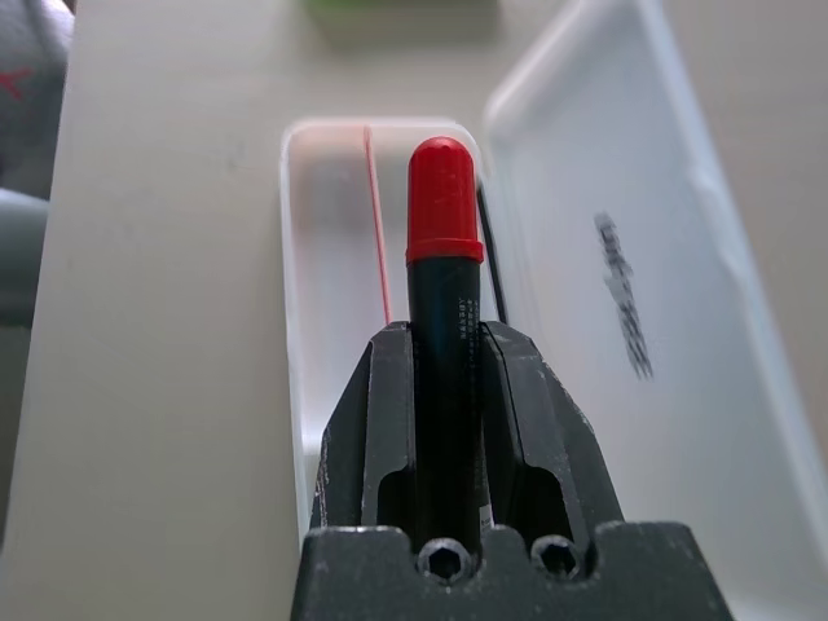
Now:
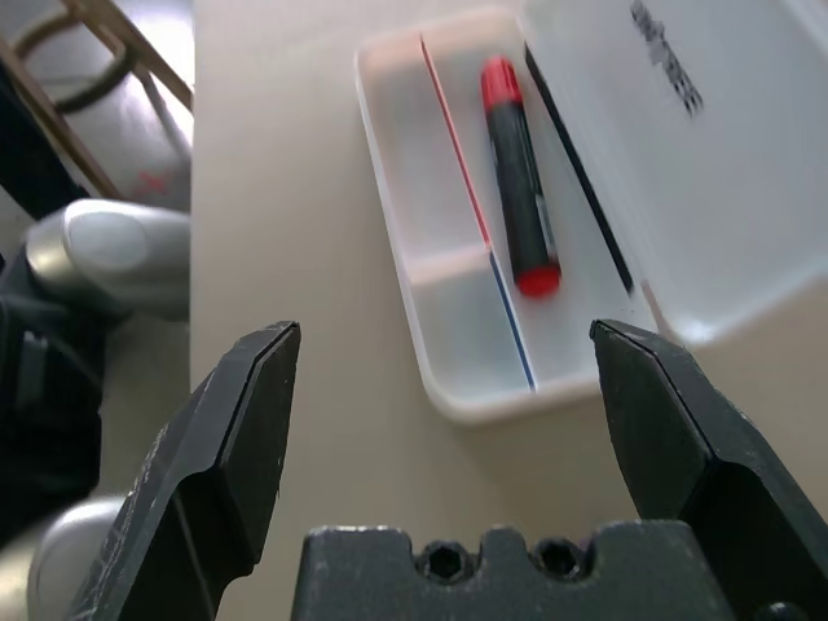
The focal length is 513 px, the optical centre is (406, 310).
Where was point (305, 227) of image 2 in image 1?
[195, 335]
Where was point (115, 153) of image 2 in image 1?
out of view
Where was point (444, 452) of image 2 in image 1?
out of view
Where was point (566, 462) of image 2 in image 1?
out of view
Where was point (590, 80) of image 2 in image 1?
[540, 253]
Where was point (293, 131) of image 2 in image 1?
[196, 199]
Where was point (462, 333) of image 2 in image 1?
hidden
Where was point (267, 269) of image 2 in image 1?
[138, 384]
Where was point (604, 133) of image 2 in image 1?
[542, 317]
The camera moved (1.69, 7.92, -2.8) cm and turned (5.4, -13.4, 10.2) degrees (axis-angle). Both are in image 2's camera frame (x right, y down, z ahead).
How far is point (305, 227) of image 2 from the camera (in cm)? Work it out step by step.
Match in image 1: (195, 335)
Lens distortion: small
Corrected for the turn = (195, 335) rotated by (-5.4, 13.4, -10.2) degrees = (334, 406)
Parallax in y = 406 - 227 = 179 px
Pixels from centre = 406 - 310 = 96 px
Depth = (focal length · move down - pixels from centre · move ahead) / parallax = (513 · 7.92 - 96 · (-2.8)) / 179 = (4062.96 - (-268.8)) / 179 = 4331.76 / 179 = 24.2 cm
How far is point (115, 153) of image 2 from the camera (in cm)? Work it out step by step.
Match in image 1: out of view, so can't triangulate
Depth by eye ≈ 120.9 cm
